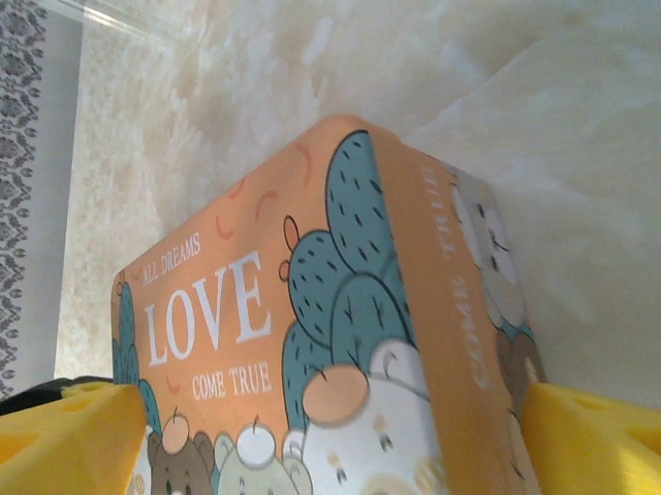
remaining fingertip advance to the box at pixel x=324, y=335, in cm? 0.9 centimetres
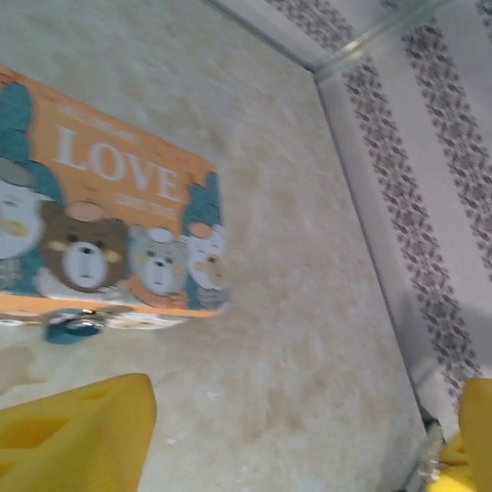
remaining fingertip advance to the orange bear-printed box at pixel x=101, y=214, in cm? 15.4 centimetres
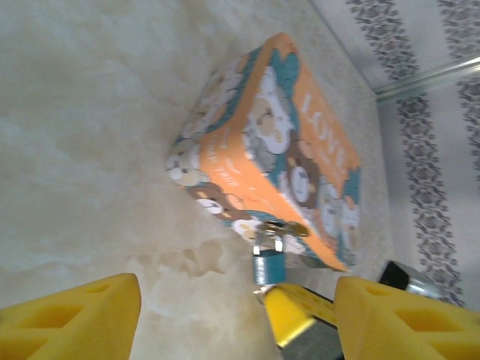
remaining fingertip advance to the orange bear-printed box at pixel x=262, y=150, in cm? 9.5 centimetres
